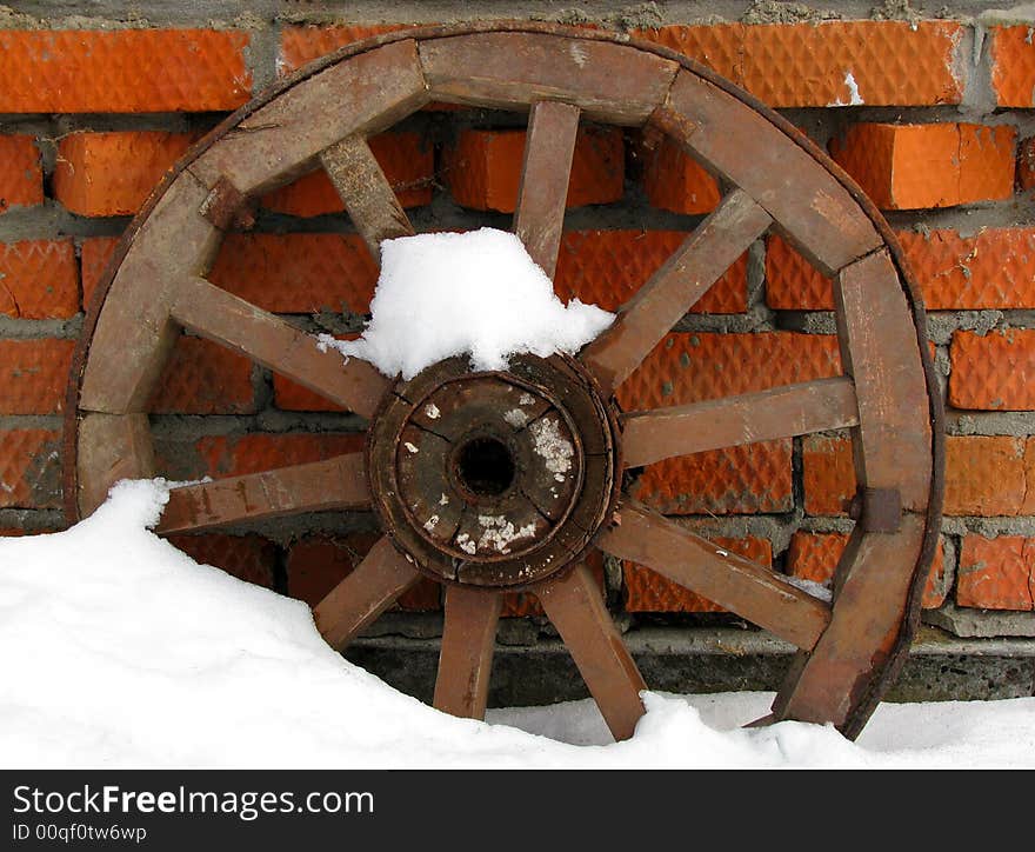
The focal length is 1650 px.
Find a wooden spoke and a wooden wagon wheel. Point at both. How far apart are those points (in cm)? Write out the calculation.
Wooden spoke: pixel (738, 419), depth ≈ 117.2 cm
Wooden wagon wheel: pixel (554, 412), depth ≈ 115.0 cm
Difference in the image plane ≈ 13.1 cm
Depth difference = 117.2 - 115.0 = 2.2 cm
Straight-line distance = √(difference in the image plane² + depth difference²) = √(13.1² + 2.2²) = 13.3 cm
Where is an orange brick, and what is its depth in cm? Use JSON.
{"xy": [927, 164], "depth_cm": 126.5}
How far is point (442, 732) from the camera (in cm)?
113.2
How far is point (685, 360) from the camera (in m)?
1.312
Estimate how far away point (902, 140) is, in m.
1.254
